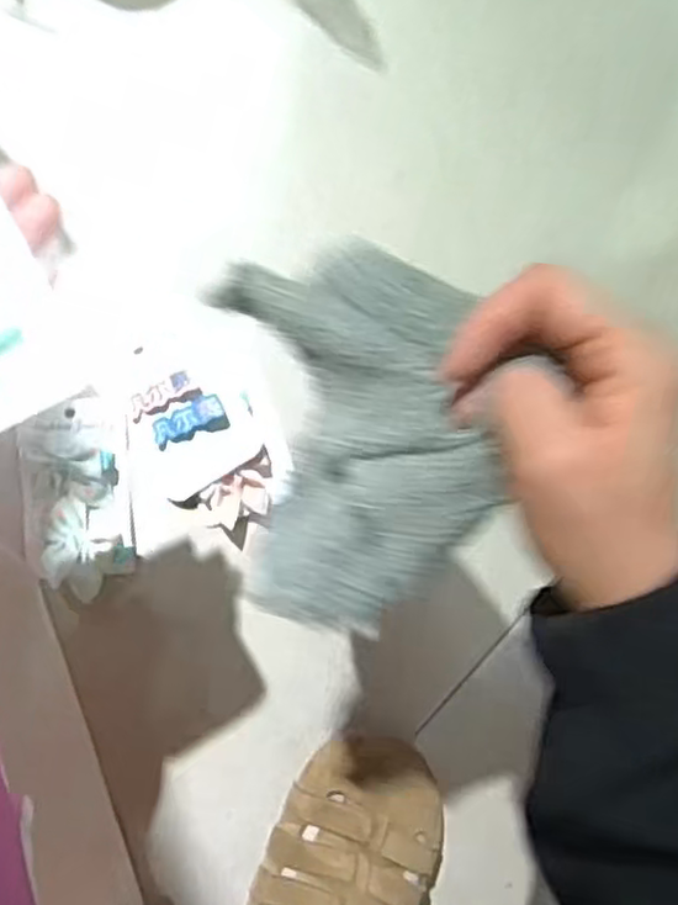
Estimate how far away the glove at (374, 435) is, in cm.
30.8
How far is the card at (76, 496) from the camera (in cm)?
48.3
